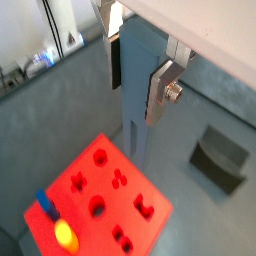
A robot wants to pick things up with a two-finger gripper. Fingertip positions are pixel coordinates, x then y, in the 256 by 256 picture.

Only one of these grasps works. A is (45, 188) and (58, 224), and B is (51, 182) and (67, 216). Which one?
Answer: A

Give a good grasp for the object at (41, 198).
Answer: [[40, 217], [57, 198]]

